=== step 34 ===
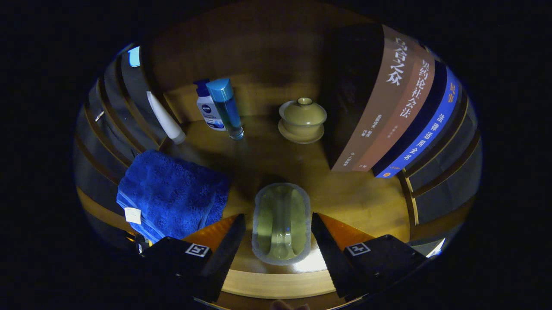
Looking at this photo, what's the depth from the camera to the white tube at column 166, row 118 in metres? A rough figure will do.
0.21 m
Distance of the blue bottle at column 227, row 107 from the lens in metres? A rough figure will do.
0.20 m
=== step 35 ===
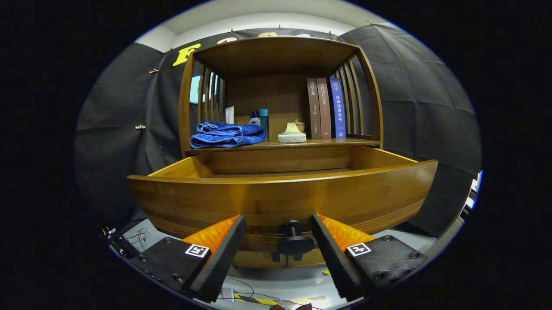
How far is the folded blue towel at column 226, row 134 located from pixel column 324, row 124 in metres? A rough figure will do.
0.34 m
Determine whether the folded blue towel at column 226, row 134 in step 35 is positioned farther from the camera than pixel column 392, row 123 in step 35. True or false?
false
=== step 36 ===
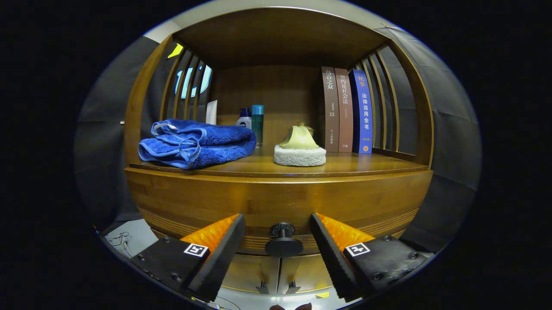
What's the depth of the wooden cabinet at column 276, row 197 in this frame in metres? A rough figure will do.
0.13 m
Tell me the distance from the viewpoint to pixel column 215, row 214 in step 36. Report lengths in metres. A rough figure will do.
0.13 m
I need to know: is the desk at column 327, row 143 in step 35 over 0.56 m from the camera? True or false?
false
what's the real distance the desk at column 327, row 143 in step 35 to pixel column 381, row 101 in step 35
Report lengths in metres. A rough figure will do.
0.82 m
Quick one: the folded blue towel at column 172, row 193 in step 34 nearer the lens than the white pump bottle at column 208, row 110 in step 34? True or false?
true
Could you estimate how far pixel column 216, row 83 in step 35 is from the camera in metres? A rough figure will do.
0.50 m
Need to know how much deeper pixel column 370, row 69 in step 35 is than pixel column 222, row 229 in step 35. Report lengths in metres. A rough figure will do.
0.16 m
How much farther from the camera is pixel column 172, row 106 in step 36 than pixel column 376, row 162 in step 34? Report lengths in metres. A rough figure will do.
0.05 m
